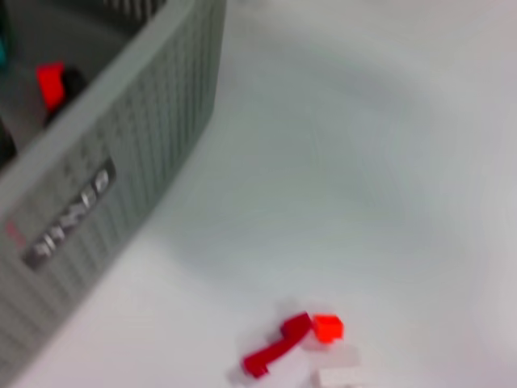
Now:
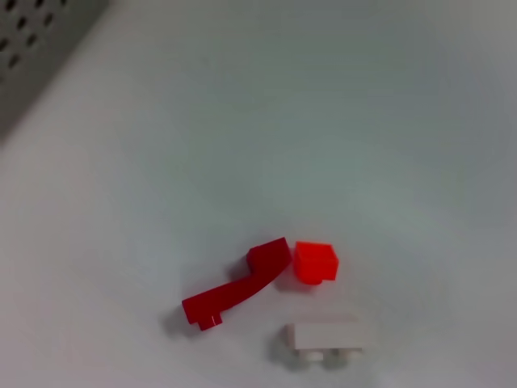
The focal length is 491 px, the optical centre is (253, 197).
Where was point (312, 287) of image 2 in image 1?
[327, 345]
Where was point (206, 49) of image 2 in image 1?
[241, 187]
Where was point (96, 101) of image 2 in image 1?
[172, 225]
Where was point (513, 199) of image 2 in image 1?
[457, 277]
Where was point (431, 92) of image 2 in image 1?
[393, 207]
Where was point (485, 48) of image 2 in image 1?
[426, 176]
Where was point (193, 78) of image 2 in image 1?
[234, 206]
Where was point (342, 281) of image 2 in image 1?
[347, 340]
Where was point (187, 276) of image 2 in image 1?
[241, 342]
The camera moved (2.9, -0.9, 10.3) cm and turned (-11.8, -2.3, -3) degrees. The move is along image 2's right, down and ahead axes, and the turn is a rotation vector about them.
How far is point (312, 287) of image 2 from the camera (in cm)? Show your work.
In image 1: (327, 345)
Lens distortion: small
Corrected for the turn = (327, 345) rotated by (11.8, 2.3, 3) degrees = (339, 244)
Disparity in y = 244 - 287 = -43 px
Pixels from centre = 244 - 197 = 47 px
Depth = (focal length * move down - pixels from centre * move ahead) / disparity = (491 * (-0.9) - 47 * 10.3) / (-43) = (-441.9 - 484.1) / (-43) = -926 / (-43) = 21.5 cm
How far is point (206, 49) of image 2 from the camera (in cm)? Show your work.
In image 1: (241, 187)
Lens distortion: small
Corrected for the turn = (241, 187) rotated by (11.8, 2.3, 3) degrees = (264, 84)
Disparity in x = 264 - 206 = 58 px
Pixels from centre = 264 - 253 = 11 px
Depth = (focal length * move right - pixels from centre * move ahead) / disparity = (491 * 2.9 - 11 * 10.3) / 58 = (1423.9 - 113.3) / 58 = 1310.6 / 58 = 22.6 cm
